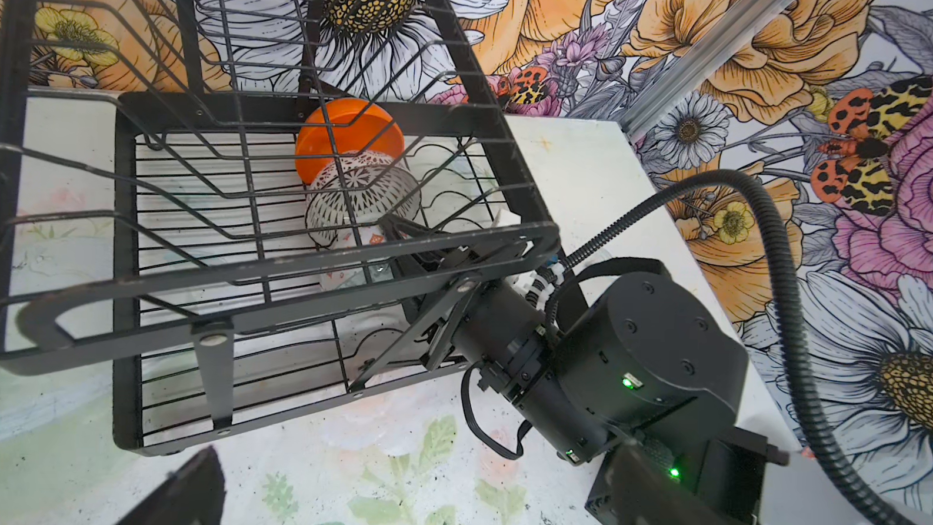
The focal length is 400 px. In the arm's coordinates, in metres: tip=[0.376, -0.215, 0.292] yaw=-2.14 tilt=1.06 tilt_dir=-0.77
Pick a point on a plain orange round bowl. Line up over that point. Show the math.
Plain orange round bowl: pixel (357, 128)
Where the gripper would land: (299, 502)
Error right in the picture ≈ 0.003 m
Error up in the picture ≈ 0.290 m
Picture right, in the arm's axes = (cos(yaw), sin(yaw)) = (cos(-2.14), sin(-2.14)) = (-0.539, -0.842)
Picture up, in the arm's axes = (-sin(yaw), cos(yaw)) = (0.842, -0.539)
Move = error right · picture right + error up · picture up = 0.003 · (-0.539, -0.842) + 0.290 · (0.842, -0.539) = (0.243, -0.159) m
Goal = tip + move = (0.376, -0.215) + (0.243, -0.159) = (0.619, -0.374) m
Length of the move = √(0.243² + (-0.159)²) = 0.290 m
Lined up before moving (within 0.02 m)? 0.290 ≥ 0.02, so no
